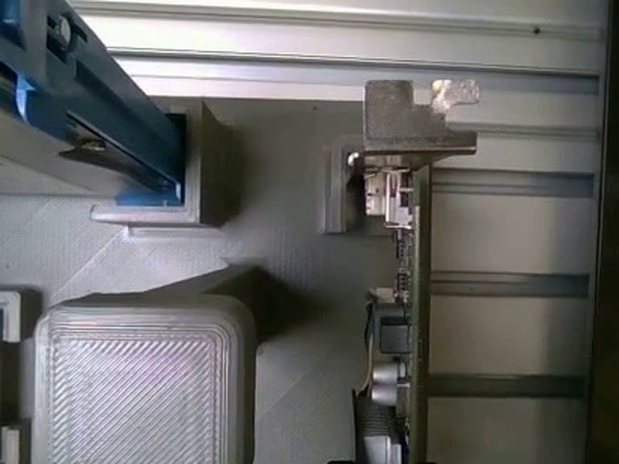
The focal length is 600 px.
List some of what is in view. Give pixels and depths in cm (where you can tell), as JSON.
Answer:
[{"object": "gpu", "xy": [404, 280]}, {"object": "grey fixture", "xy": [291, 336], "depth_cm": 21.8}, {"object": "grey ribbed block", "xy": [140, 402], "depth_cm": 7.6}]

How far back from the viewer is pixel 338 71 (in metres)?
0.227

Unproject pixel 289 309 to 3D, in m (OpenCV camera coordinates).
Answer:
(-0.007, 0.029, 0.218)

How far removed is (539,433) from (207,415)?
189 millimetres

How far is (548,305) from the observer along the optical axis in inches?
8.89

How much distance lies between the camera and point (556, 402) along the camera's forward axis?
0.225 metres

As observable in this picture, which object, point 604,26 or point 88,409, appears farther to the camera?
point 604,26

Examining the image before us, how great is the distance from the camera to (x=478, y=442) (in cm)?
22.5

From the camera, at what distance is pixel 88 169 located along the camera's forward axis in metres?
0.149

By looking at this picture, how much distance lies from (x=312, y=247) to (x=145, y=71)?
0.091m

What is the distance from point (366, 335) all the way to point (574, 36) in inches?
5.79

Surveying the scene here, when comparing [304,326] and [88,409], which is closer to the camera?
[88,409]

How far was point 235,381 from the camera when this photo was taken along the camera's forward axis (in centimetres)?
7.7

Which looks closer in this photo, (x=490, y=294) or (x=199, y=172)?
(x=199, y=172)

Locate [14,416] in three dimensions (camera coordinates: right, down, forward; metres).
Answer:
(-0.105, 0.066, 0.212)

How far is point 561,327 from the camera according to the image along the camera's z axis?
0.226 m

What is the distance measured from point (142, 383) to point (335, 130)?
0.159 metres

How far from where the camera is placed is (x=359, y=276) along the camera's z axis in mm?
218
